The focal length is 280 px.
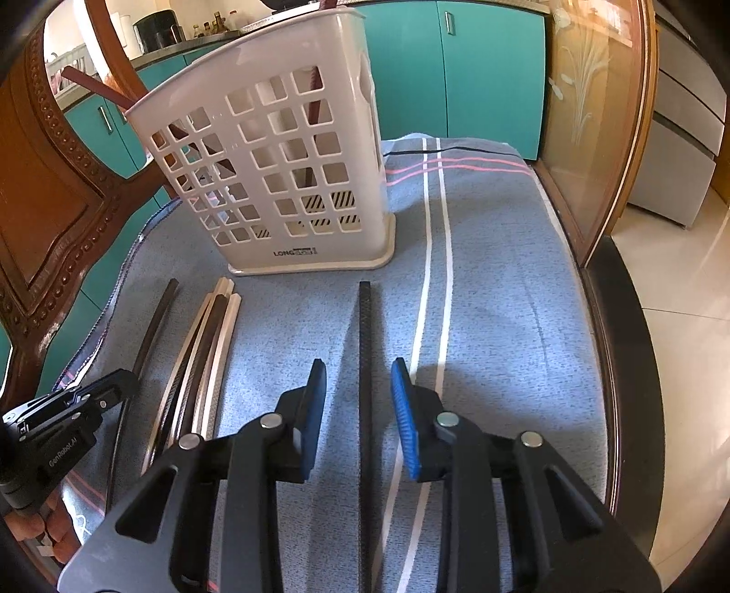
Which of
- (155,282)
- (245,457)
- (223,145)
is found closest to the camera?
(245,457)

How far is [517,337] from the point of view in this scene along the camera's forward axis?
122 millimetres

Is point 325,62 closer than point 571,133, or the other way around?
point 325,62

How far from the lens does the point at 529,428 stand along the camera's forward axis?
0.10 m

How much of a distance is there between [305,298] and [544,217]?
0.17 meters

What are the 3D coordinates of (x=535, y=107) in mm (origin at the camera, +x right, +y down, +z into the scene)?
(712, -772, 777)

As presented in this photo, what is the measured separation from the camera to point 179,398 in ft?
0.47

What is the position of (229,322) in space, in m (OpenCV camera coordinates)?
(-0.088, 0.017, 0.174)

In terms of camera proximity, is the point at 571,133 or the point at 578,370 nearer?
the point at 578,370

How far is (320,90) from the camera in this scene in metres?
0.10

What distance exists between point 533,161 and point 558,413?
1331mm

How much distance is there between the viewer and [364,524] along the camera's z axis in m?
0.09

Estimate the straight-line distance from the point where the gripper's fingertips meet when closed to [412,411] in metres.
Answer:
0.05

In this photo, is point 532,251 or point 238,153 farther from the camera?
point 532,251

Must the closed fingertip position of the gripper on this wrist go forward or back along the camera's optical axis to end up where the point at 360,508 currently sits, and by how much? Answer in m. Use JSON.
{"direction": "back", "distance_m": 0.034}

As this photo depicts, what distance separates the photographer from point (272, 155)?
0.13 metres

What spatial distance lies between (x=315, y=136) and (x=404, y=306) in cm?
10.1

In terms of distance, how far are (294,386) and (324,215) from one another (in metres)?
0.10

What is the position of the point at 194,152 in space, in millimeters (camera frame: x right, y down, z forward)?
(-96, -83, 125)

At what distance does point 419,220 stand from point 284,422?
0.16 meters

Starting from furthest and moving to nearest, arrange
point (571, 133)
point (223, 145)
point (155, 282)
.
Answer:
point (571, 133) → point (155, 282) → point (223, 145)

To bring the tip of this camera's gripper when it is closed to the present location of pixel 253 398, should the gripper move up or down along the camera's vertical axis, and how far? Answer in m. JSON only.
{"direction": "down", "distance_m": 0.020}

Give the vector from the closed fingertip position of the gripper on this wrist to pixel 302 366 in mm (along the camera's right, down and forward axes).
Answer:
(-33, 1, 17)

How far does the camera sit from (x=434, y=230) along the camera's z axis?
182mm

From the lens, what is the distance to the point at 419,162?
228mm

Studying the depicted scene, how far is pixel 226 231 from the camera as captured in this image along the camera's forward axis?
0.575ft

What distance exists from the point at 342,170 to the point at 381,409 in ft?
0.39
